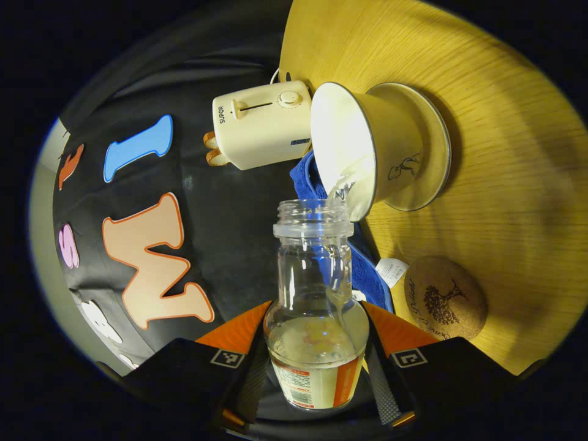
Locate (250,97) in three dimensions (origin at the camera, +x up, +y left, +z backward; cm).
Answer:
(21.4, 7.3, -24.0)

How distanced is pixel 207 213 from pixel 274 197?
175 mm

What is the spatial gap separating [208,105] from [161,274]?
1.704 feet

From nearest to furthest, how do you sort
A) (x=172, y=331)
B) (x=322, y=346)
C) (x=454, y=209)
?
1. (x=322, y=346)
2. (x=454, y=209)
3. (x=172, y=331)

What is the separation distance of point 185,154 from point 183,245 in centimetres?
27.9

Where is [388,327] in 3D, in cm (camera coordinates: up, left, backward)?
(-7.0, -5.2, -8.6)

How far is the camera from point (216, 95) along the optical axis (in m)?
0.402

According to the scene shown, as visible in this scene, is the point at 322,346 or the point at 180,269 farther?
the point at 180,269

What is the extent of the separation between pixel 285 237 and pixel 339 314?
5.2cm

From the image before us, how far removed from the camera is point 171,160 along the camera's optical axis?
451mm

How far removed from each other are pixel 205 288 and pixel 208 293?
0.048 ft

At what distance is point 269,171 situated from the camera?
1.616ft

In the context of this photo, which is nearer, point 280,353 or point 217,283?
point 280,353

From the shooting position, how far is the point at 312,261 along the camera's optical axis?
0.293 ft

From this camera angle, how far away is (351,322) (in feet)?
0.280

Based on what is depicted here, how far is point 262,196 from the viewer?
1.580 feet

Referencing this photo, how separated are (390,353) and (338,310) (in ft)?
0.123

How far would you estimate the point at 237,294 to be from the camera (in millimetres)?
456

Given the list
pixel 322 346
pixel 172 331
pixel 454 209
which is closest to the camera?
pixel 322 346

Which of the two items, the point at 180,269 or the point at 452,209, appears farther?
the point at 180,269

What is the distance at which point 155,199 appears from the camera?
1.412 feet

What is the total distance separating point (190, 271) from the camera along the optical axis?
0.433 metres

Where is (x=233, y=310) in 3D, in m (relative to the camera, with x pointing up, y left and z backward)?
(-0.264, 0.165, -0.450)
